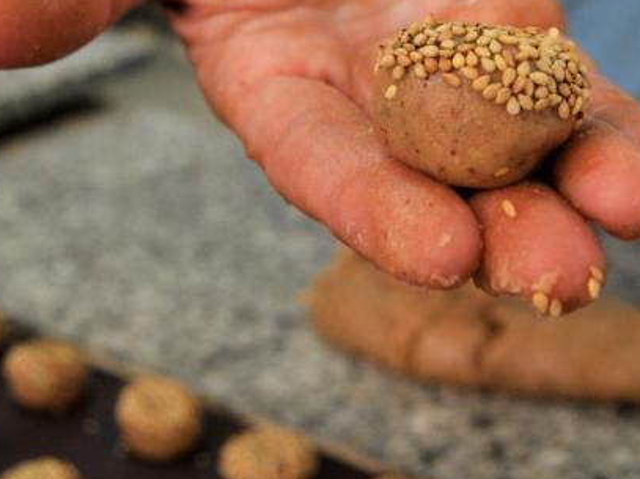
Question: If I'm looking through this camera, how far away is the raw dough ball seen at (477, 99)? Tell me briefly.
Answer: Roughly 28.5 cm from the viewpoint.

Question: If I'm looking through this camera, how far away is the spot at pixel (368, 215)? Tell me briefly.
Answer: Roughly 26.6 cm from the viewpoint.

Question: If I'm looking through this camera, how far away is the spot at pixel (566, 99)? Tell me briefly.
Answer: Roughly 28.4 cm from the viewpoint.

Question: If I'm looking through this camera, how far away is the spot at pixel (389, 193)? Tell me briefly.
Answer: Roughly 26.8 cm from the viewpoint.

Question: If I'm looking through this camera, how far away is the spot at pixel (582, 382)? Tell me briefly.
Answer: Roughly 39.4 cm from the viewpoint.

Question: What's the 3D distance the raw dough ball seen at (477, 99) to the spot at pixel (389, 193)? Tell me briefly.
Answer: Around 2.8 cm, point to point.

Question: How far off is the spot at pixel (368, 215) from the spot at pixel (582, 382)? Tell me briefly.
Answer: Close to 14.8 cm.

